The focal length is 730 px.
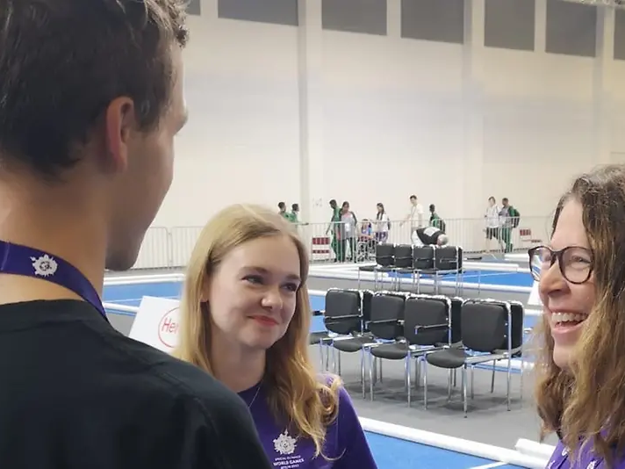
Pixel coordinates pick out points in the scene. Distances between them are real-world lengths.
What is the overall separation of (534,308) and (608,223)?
30.0 feet

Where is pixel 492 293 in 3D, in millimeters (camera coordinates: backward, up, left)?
(-11973, -978, -2963)

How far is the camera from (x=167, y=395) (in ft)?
2.10

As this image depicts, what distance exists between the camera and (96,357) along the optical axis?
0.65 meters

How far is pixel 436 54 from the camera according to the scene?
21.4 metres

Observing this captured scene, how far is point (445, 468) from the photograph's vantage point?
4.47 meters

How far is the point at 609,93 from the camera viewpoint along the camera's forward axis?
79.5 ft

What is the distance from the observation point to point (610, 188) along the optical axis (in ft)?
4.28

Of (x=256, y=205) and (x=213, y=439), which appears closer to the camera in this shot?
(x=213, y=439)

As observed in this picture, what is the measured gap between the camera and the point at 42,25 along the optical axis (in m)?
0.68

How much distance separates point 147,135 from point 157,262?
1762 centimetres

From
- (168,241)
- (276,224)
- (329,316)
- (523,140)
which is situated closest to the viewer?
(276,224)

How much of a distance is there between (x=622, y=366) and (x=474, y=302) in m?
5.33

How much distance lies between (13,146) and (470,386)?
20.7 feet

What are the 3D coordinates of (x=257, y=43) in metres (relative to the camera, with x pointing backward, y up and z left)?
(-19.01, 4.92, 1.41)

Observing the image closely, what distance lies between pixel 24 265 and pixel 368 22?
20560 mm

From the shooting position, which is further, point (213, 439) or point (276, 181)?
point (276, 181)

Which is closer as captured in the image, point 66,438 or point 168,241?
point 66,438

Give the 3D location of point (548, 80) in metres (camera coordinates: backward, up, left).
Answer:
(-23.27, 4.96, -7.59)

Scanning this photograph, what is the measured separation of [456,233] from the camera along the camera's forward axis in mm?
21647

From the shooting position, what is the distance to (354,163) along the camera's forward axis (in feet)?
66.7

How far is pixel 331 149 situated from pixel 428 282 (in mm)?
7573

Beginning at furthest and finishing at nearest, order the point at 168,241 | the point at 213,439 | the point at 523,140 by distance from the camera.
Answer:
the point at 523,140
the point at 168,241
the point at 213,439
